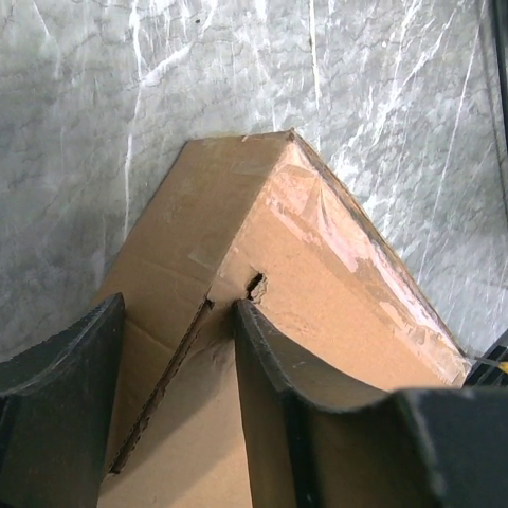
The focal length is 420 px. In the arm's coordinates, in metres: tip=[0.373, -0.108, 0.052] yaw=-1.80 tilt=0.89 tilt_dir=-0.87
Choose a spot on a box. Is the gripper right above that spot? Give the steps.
Box: pixel (251, 219)
Where the gripper would land: (177, 305)
Error right in the image ≈ 0.013 m
Error up in the image ≈ 0.033 m
Image right, in the arm's axes = (cos(yaw), sin(yaw)) = (cos(-1.80), sin(-1.80)) = (-0.227, -0.974)
Image up, in the arm's axes = (-sin(yaw), cos(yaw)) = (0.974, -0.227)
Move = error right * image right + error up * image up = 0.013 * (-0.227, -0.974) + 0.033 * (0.974, -0.227) = (0.029, -0.020) m
New position = tip + move = (0.373, -0.108) + (0.029, -0.020) = (0.402, -0.128) m
Distance to move = sqrt(0.029^2 + (-0.020)^2) = 0.035 m
Lined up (within 0.02 m)? 0.035 >= 0.02, so no
